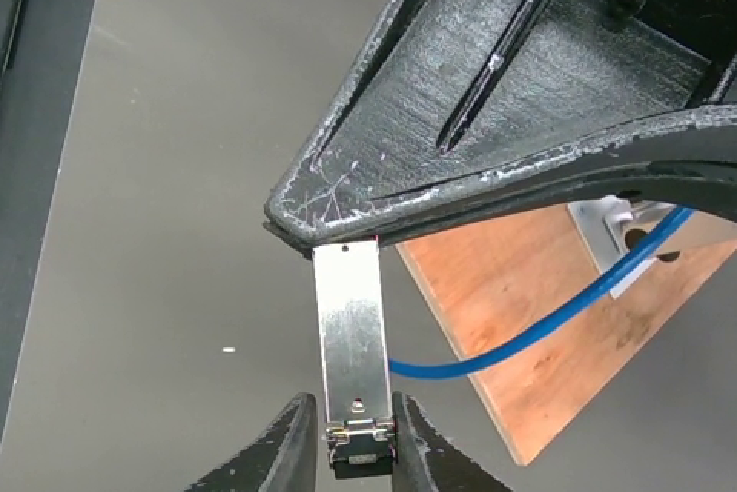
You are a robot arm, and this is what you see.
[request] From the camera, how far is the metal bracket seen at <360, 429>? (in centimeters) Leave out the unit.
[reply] 12.2
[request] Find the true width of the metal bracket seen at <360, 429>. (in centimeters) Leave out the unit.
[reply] 1.3
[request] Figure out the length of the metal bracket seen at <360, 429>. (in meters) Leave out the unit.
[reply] 0.048
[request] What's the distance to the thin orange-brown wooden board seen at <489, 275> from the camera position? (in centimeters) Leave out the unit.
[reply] 49.1
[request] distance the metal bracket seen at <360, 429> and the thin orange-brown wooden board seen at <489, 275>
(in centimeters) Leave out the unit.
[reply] 38.7
